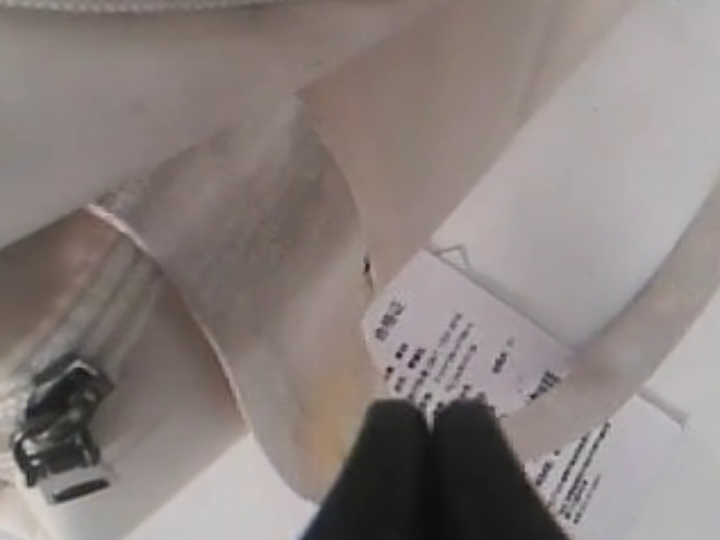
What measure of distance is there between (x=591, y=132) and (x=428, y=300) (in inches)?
2.93

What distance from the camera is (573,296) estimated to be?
1.076 feet

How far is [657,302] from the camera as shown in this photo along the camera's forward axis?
1.092 feet

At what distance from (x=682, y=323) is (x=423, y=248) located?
0.269 ft

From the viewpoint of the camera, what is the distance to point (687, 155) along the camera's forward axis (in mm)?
342

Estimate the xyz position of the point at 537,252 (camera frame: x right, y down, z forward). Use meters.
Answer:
(0.052, -0.005, 0.328)

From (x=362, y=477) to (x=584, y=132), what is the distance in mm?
255

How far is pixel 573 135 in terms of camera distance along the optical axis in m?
0.336

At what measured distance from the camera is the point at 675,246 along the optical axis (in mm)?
337

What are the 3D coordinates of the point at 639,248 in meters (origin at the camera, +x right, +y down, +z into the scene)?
(0.084, -0.006, 0.334)

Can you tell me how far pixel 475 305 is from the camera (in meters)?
0.321

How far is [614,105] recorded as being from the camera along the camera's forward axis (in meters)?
0.340

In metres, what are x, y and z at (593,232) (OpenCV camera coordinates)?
(0.070, -0.011, 0.332)

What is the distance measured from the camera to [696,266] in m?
0.337

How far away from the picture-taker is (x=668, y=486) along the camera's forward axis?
0.330 metres

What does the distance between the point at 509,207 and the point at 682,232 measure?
0.181 feet

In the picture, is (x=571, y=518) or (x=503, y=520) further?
(x=571, y=518)

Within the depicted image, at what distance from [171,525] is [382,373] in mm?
68

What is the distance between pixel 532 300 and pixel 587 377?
0.089 feet
